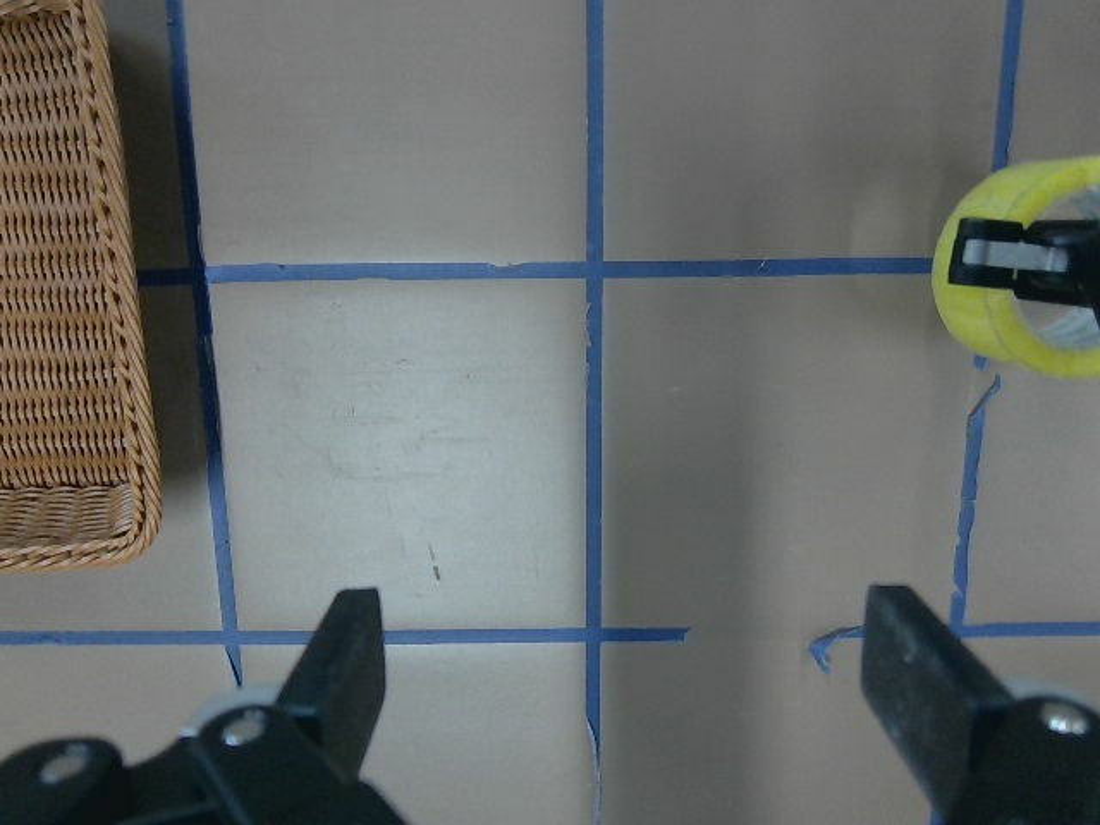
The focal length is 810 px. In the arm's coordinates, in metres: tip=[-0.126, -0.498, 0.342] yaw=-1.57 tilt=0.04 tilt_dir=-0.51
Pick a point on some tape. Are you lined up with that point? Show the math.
Tape: at (983, 317)
Going straight down, the gripper lands at: (583, 379)
Offset right in the picture ≈ 0.179 m
Offset up in the picture ≈ 0.043 m
Picture right, in the arm's axes = (cos(yaw), sin(yaw)) = (cos(-1.57), sin(-1.57)) = (0.001, -1.000)
Picture up, in the arm's axes = (-sin(yaw), cos(yaw)) = (1.000, 0.001)
Move = offset right · picture right + offset up · picture up = 0.179 · (0.001, -1.000) + 0.043 · (1.000, 0.001) = (0.043, -0.179) m
Target = tip + move = (-0.126, -0.498) + (0.043, -0.179) = (-0.083, -0.677) m
Distance to move = √(0.043² + (-0.179)²) = 0.184 m
Lined up (within 0.02 m)? 0.184 ≥ 0.02, so no
